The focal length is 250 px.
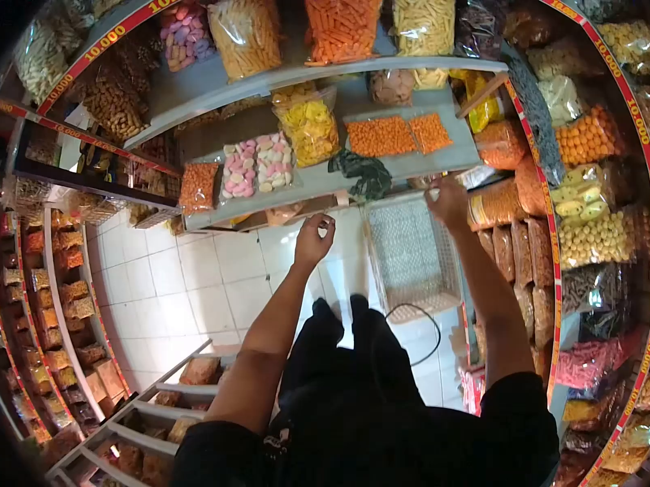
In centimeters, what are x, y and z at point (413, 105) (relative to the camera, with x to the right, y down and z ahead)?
(30.1, -48.4, 73.5)

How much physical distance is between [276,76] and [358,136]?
36.3 cm

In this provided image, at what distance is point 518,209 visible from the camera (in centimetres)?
69.9

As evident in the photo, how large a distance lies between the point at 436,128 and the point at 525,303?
0.727m

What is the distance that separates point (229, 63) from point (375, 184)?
0.545 metres

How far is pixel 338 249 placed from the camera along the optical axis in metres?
1.366

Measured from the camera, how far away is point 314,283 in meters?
1.388

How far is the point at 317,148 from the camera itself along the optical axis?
27.37 inches

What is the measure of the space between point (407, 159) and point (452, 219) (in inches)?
14.08

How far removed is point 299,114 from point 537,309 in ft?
3.293

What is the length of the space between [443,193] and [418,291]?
2.964ft

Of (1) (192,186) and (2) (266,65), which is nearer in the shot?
(2) (266,65)

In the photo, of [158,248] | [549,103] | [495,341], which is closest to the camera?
[495,341]

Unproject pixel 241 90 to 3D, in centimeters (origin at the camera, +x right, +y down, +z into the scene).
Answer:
(-19.6, -34.4, 46.7)

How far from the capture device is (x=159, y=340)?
132.6 cm

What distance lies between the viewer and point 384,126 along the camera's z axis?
71.3 cm

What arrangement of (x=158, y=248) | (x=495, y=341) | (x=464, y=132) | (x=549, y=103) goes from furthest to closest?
(x=158, y=248) → (x=464, y=132) → (x=549, y=103) → (x=495, y=341)

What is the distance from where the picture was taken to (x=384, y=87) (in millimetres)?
663

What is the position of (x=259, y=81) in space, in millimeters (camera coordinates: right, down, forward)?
(-155, -361, 463)

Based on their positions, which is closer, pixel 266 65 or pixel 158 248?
pixel 266 65

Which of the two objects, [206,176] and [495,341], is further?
[206,176]

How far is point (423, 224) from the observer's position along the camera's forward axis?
132.0cm

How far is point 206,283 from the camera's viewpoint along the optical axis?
1381 mm
